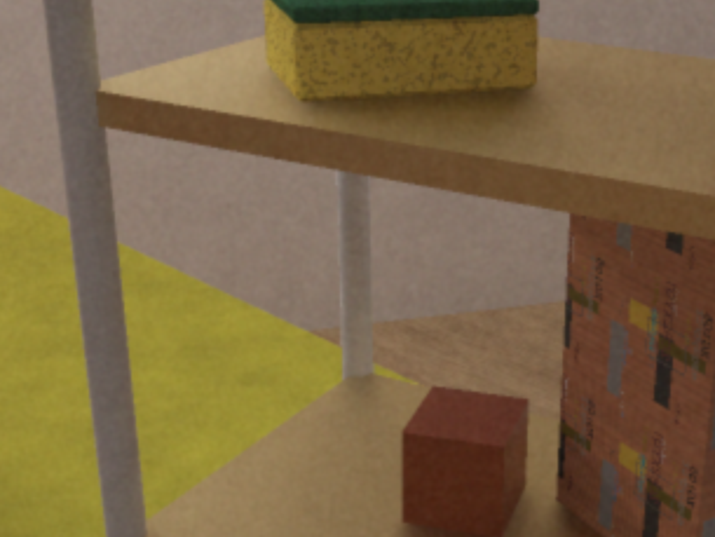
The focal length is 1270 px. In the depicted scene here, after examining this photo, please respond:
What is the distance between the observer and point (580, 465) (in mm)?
552

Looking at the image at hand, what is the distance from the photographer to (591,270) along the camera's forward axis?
1.695ft

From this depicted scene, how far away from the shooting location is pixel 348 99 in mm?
475

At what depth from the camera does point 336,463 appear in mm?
615
